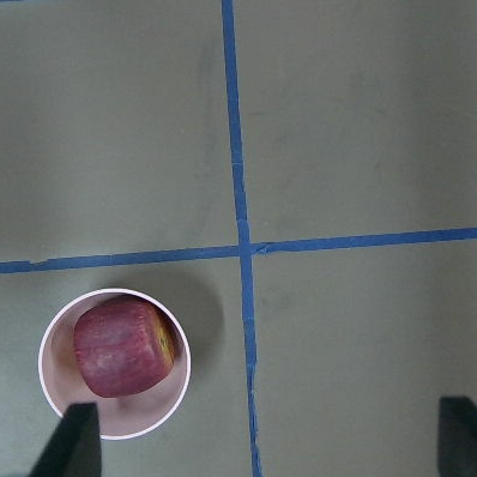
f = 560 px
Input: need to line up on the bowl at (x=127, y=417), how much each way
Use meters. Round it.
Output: 0.09 left, 0.14 down
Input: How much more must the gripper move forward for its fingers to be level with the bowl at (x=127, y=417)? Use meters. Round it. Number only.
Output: 0.28
